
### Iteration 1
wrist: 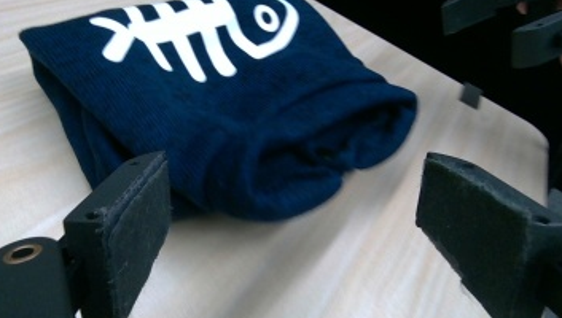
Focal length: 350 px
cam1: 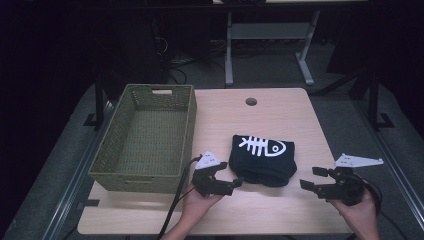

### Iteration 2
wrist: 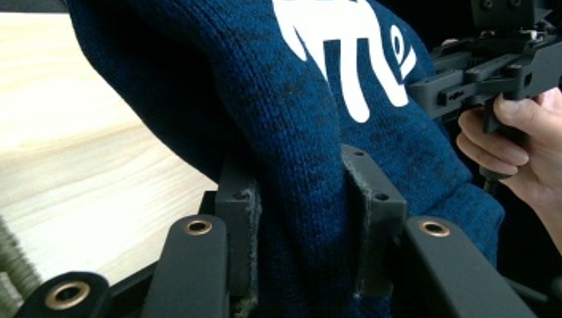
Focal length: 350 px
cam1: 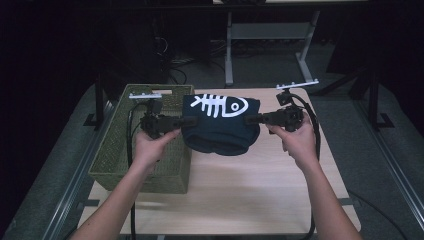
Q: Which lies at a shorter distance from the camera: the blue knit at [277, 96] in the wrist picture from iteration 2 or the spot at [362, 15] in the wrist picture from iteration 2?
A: blue knit at [277, 96] in the wrist picture from iteration 2
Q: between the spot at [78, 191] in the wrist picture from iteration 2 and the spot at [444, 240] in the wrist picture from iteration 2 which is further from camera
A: spot at [78, 191] in the wrist picture from iteration 2
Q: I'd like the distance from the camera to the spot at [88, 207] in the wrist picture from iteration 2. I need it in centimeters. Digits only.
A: 29.0
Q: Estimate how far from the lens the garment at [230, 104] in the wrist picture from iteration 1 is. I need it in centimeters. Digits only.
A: 19.5
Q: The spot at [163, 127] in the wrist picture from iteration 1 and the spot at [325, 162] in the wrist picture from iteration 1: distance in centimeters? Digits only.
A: 8.4
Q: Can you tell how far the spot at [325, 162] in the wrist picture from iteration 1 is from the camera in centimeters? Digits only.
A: 18.4
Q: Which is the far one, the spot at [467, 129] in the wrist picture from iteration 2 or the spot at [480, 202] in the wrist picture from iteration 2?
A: spot at [467, 129] in the wrist picture from iteration 2
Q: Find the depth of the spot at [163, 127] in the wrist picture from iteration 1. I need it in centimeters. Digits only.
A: 15.2
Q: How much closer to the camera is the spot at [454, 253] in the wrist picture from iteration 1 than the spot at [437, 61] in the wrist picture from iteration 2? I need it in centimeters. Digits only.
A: 16.5
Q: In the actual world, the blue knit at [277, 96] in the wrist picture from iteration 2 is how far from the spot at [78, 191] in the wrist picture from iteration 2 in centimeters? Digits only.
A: 28.2
